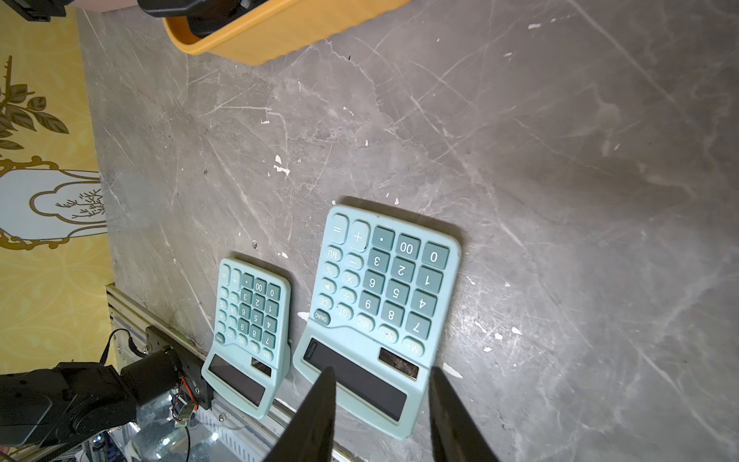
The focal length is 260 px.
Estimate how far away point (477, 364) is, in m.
0.201
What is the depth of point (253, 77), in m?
0.275
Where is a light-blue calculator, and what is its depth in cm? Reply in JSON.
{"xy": [388, 263], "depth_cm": 20.7}
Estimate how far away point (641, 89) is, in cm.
13.8
